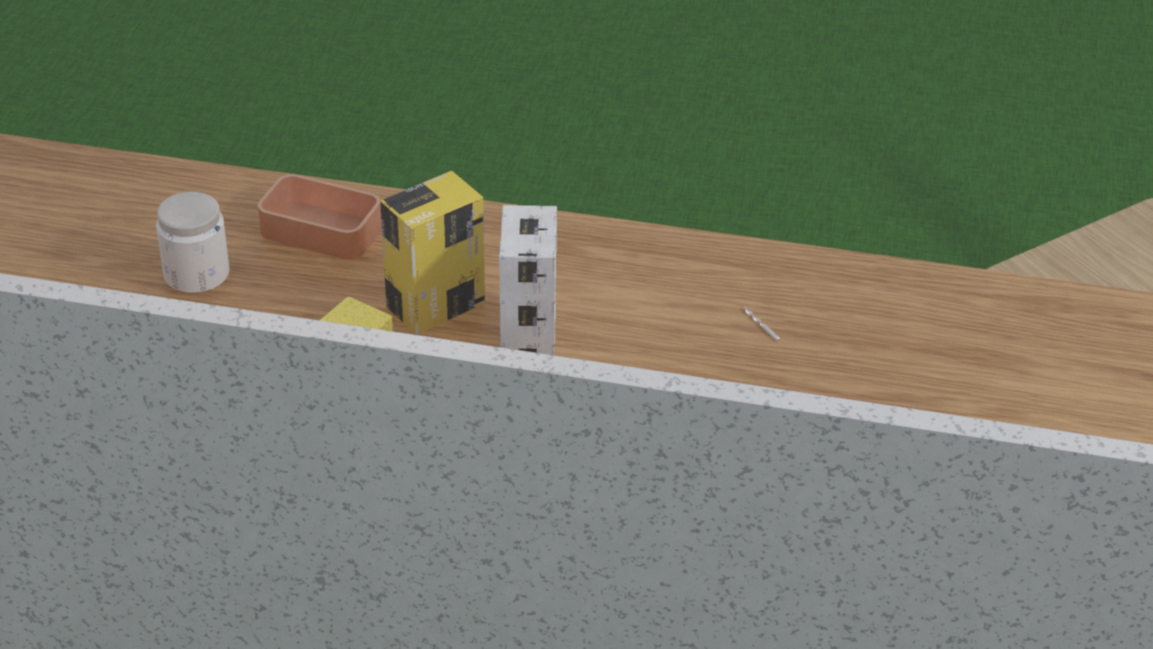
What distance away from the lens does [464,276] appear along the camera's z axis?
7.701ft

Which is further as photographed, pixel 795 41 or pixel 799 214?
pixel 795 41

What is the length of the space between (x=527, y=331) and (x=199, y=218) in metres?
0.407

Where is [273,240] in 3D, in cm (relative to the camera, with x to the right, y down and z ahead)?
(-36.9, -10.3, 248.0)

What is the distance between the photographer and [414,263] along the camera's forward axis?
7.492 feet

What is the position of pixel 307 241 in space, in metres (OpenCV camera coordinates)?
(-0.325, -0.100, 2.461)

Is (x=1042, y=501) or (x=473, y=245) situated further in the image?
(x=473, y=245)

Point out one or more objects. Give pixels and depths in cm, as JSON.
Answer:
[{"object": "tray", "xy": [319, 217], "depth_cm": 251.5}]

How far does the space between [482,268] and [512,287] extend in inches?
4.85

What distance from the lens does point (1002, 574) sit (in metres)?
1.546

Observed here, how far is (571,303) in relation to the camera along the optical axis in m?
2.398

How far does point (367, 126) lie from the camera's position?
4.251m

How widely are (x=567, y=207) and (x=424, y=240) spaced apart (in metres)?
1.782

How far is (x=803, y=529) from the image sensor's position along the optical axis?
156.0 cm

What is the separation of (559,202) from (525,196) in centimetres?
7.0

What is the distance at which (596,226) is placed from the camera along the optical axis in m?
2.514

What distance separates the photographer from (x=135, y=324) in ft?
5.148

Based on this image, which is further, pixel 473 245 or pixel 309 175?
pixel 309 175
